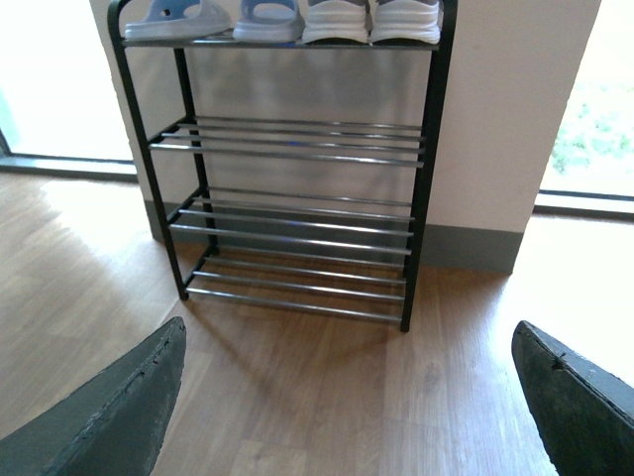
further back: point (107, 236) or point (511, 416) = Point (107, 236).
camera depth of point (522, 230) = 90.8 cm.
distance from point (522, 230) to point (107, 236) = 107.5 cm.
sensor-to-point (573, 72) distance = 69.1 cm.
